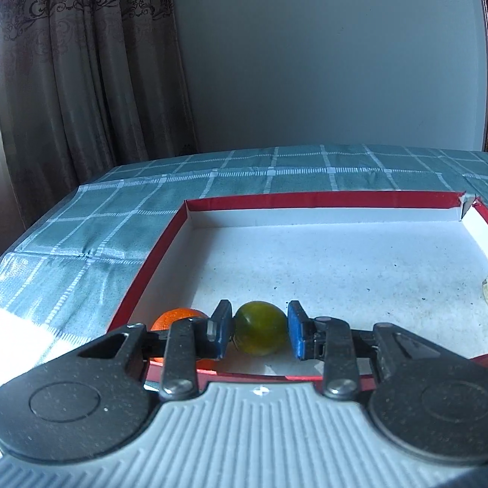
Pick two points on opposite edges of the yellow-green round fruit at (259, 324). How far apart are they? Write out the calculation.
Real span ~ 3.1 cm
Opposite edges: (259, 300), (259, 356)
Span in pixels = 356 - 300 = 56 px
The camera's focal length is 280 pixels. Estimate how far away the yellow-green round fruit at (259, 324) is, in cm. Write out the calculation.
Depth = focal length * real span / span in pixels = 280 * 3.1 / 56 = 15.5 cm
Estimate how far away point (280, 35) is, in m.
0.878
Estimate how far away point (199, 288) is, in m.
0.225
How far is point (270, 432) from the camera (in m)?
0.050
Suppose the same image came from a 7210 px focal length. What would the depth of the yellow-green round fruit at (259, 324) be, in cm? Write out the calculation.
Depth = focal length * real span / span in pixels = 7210 * 3.1 / 56 = 399.1 cm
